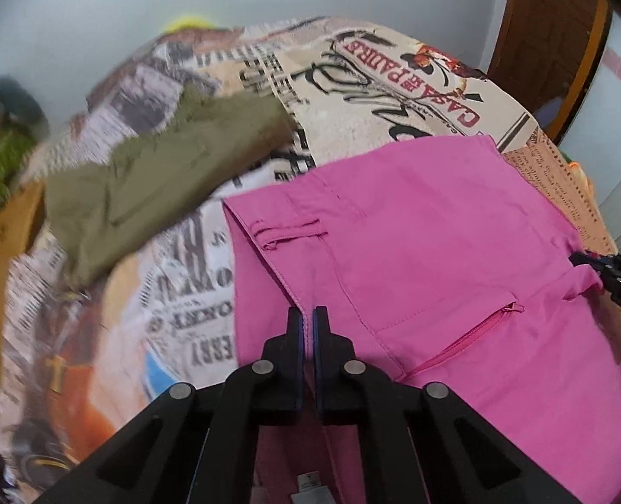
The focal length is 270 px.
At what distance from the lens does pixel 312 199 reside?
19.4cm

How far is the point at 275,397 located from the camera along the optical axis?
7.0cm

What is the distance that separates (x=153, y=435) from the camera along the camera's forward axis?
0.160 feet

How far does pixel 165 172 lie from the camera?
212 mm

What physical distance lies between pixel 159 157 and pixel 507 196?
0.35m

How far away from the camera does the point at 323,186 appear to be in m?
0.21

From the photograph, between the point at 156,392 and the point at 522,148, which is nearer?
the point at 156,392

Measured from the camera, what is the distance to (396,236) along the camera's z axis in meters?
0.18

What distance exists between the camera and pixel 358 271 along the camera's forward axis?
0.16 meters

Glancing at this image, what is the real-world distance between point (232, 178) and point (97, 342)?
190 mm

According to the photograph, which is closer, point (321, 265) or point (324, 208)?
point (321, 265)

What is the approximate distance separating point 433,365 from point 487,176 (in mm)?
204

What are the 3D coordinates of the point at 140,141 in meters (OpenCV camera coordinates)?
(-0.214, -0.139, 0.265)

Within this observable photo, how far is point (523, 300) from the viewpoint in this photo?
0.14 m

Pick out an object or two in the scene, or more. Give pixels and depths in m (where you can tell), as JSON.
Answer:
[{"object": "newspaper-print bedspread", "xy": [374, 95], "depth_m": 0.290}, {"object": "wooden door", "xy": [552, 35]}, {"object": "olive-green garment", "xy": [154, 173], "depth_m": 0.219}]

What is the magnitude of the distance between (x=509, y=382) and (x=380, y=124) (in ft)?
0.84

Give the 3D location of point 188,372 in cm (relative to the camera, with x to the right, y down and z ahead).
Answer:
(-6.7, 6.7, 12.6)
